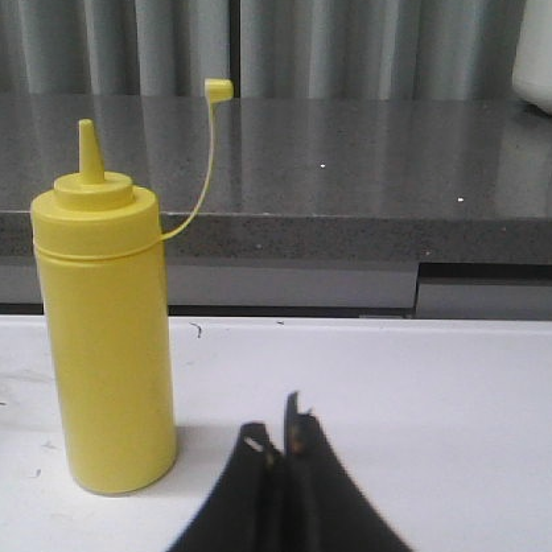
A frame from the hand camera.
[INFO] forward distance from fingertips along the approach axis to the bottle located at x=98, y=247: 19.2cm.
[INFO] the bottle offset from gripper (L/R): Left 8.4cm.
